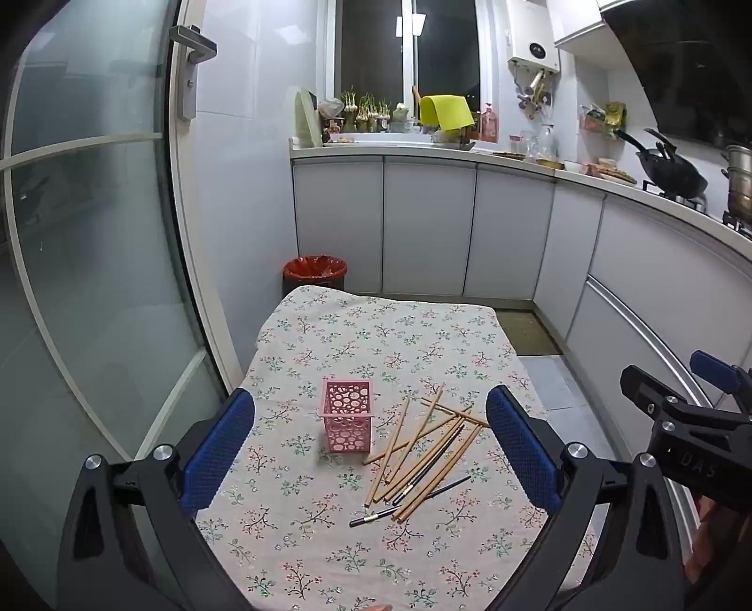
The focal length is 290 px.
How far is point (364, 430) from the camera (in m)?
0.401
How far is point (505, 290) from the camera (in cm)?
135.2
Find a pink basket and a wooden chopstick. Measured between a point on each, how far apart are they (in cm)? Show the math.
Pink basket: at (346, 399), depth ≈ 45.7 cm
Wooden chopstick: at (395, 434), depth ≈ 45.7 cm
Offset across the image ≈ 10.3 cm
Depth offset = 45.7 - 45.7 = 0.0 cm
Straight-line distance = sqrt(offset across the image^2 + depth offset^2) = sqrt(10.3^2 + 0.0^2) = 10.3 cm
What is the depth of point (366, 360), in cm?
63.2
